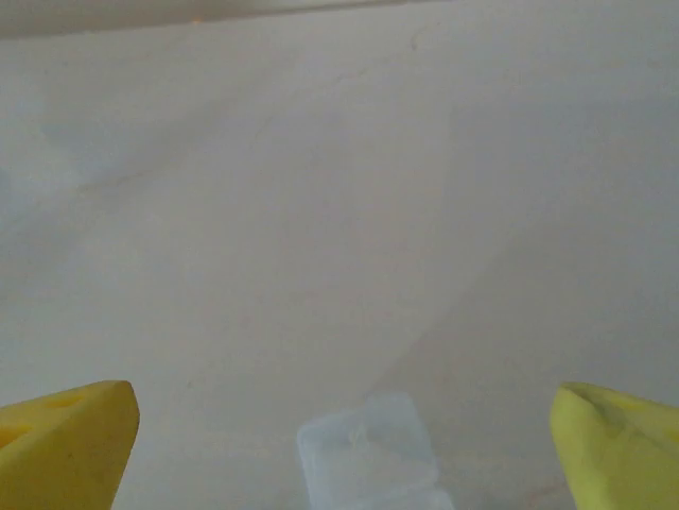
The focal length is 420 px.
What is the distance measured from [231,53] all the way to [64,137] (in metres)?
0.14

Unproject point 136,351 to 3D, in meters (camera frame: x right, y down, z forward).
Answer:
(-0.089, 0.042, 0.183)

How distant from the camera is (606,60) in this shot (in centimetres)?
27.6

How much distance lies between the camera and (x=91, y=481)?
0.08 m

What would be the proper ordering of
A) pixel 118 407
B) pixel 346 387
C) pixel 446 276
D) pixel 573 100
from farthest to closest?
pixel 573 100 > pixel 446 276 > pixel 346 387 > pixel 118 407

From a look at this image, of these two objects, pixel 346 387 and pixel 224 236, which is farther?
pixel 224 236

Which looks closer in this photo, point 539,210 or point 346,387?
point 346,387

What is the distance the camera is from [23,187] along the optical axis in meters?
0.27

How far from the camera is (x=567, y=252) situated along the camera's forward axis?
0.19 meters

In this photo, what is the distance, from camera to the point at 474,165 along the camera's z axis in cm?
23.0

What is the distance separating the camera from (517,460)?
0.458 ft

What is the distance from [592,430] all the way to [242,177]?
21.2 cm

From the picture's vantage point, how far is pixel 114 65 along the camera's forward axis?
1.176 ft

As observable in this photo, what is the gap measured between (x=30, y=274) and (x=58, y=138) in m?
0.13

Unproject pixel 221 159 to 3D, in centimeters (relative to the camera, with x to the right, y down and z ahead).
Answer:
(-7.2, -5.9, 25.9)

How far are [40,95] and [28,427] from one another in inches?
14.56

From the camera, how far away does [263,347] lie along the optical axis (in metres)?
0.18
